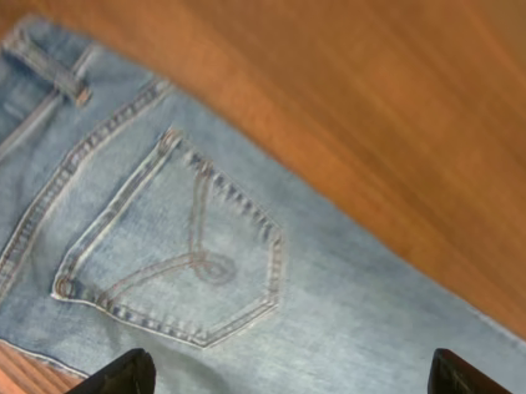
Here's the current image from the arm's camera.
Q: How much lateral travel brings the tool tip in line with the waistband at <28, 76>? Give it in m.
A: left: 0.190 m
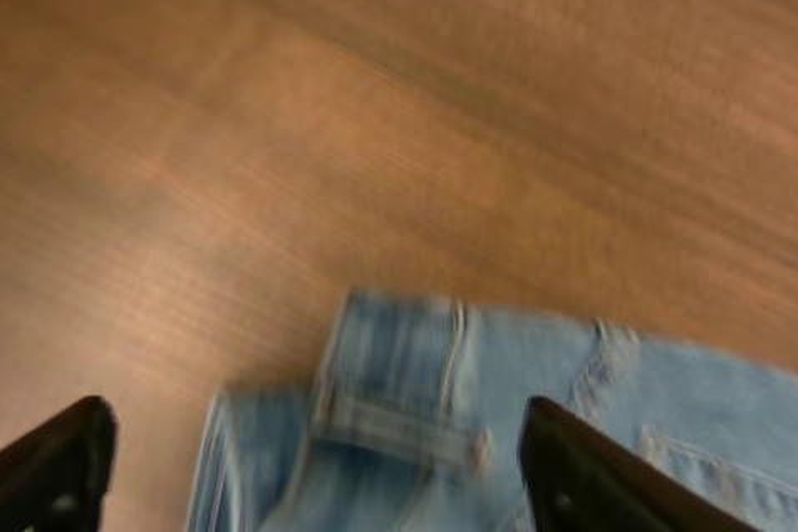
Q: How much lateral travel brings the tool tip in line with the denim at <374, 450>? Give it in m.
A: right: 0.021 m
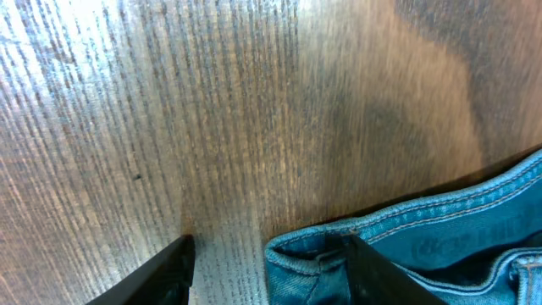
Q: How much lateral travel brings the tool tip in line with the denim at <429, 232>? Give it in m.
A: right: 0.060 m
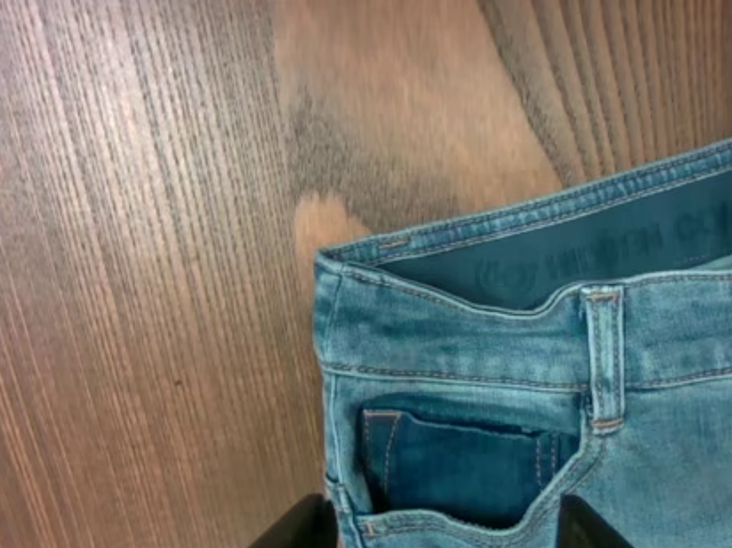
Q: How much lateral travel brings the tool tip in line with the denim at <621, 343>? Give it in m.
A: right: 0.060 m
